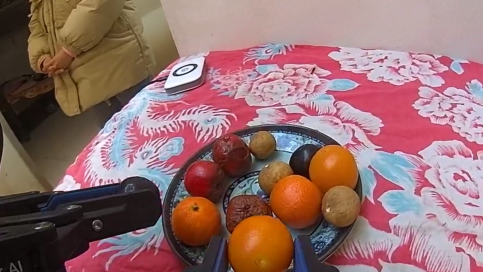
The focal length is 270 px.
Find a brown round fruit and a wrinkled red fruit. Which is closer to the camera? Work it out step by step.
Brown round fruit: pixel (341, 202), depth ≈ 15.0 cm
Wrinkled red fruit: pixel (230, 152), depth ≈ 20.7 cm
Comparison: 15.0 < 20.7
Closer: brown round fruit
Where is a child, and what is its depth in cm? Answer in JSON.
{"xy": [85, 40], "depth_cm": 57.8}
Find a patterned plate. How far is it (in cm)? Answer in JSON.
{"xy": [326, 236], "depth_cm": 16.7}
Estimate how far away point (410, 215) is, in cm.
16.9
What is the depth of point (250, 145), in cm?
22.5
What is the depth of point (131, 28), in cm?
69.6
